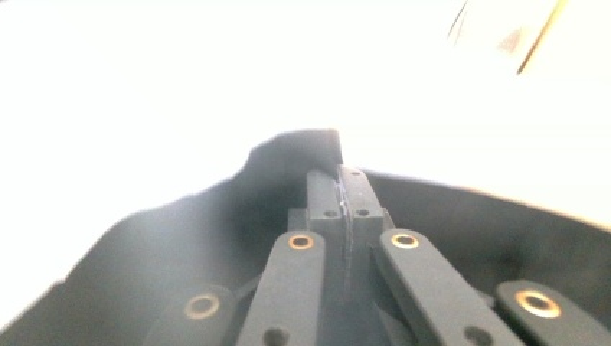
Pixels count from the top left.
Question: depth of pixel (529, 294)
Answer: Its depth is about 57 millimeters.

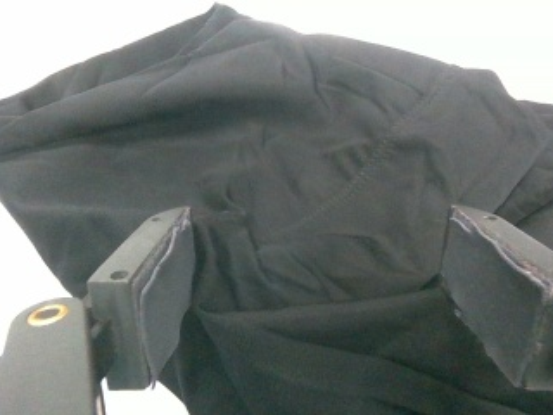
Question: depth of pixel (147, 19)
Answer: Its depth is about 216 millimeters.

